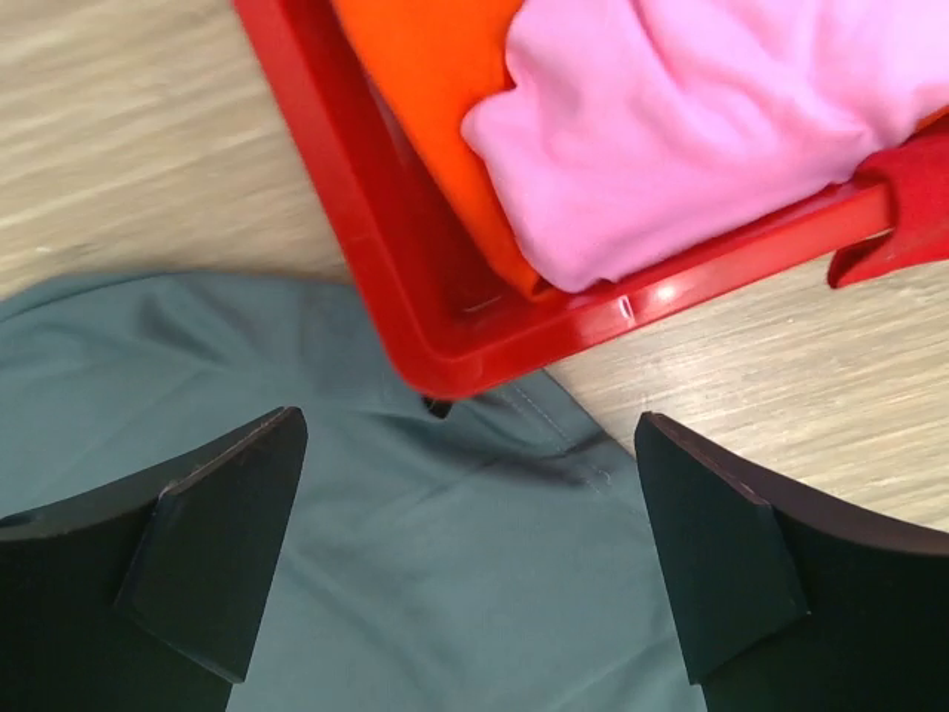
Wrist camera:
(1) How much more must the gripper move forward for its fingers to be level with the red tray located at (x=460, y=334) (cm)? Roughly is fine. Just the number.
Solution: 6
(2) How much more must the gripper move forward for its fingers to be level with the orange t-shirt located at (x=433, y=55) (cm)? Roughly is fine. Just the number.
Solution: 12
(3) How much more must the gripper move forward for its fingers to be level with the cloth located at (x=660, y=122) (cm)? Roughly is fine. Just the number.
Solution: 10
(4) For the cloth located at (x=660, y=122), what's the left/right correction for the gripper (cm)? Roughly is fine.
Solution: 6 to the right
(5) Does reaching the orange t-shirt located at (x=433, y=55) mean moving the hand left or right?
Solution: left
